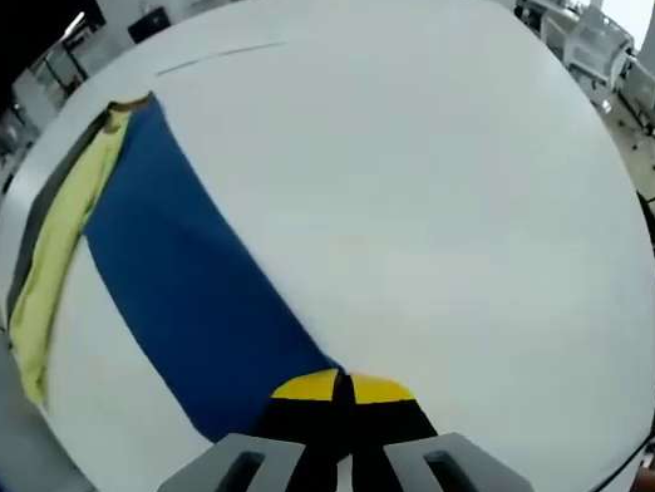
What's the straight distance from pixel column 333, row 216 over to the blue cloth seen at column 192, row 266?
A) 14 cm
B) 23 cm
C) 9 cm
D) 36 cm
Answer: C
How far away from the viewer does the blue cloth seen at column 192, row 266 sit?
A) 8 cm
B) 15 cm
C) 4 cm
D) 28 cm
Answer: B
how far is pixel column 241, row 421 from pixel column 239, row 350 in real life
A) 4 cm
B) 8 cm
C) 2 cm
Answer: A
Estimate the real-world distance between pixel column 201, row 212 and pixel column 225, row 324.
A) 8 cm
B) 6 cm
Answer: A
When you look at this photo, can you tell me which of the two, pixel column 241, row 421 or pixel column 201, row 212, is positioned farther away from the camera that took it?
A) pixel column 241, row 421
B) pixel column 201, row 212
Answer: B
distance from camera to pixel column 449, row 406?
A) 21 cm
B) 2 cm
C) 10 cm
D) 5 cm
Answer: C
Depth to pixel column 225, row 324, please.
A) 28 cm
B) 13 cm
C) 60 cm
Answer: B
